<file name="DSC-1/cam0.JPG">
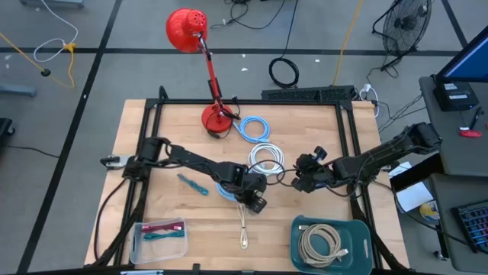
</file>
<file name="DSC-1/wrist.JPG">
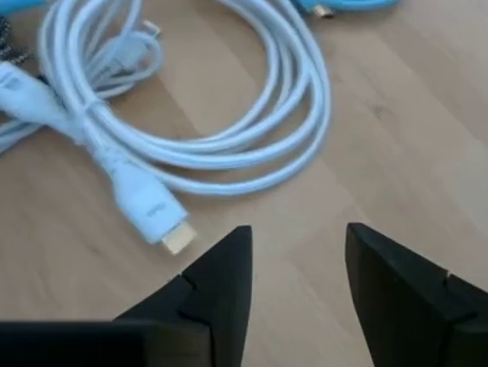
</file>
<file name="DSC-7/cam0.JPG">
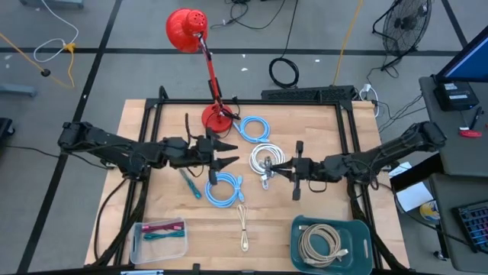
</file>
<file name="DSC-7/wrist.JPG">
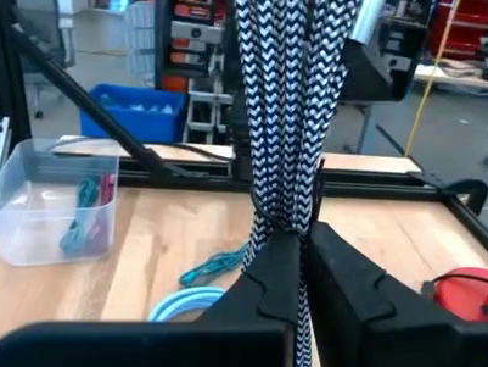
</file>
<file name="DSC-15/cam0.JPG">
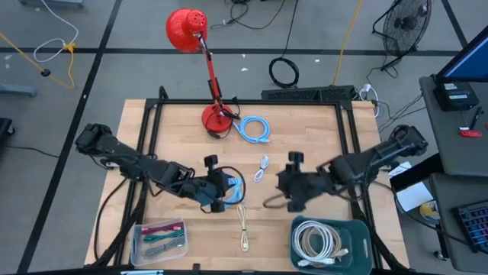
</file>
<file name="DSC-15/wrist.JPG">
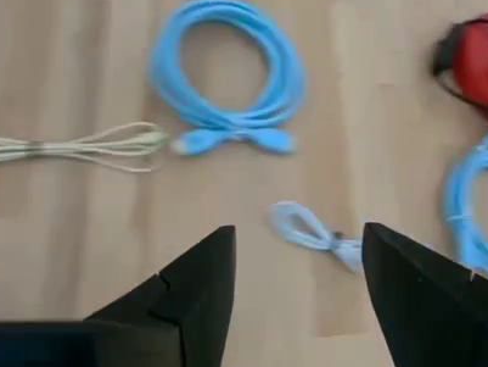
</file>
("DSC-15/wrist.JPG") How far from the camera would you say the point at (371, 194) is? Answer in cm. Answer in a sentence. The point at (371, 194) sits about 37.7 cm away.
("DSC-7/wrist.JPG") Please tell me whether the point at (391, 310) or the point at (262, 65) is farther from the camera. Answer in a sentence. The point at (262, 65) is deeper.
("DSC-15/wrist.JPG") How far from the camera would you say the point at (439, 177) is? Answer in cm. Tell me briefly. Looks like 39.9 cm.
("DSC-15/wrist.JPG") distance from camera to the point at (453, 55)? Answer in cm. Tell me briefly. 42.9 cm from the camera.
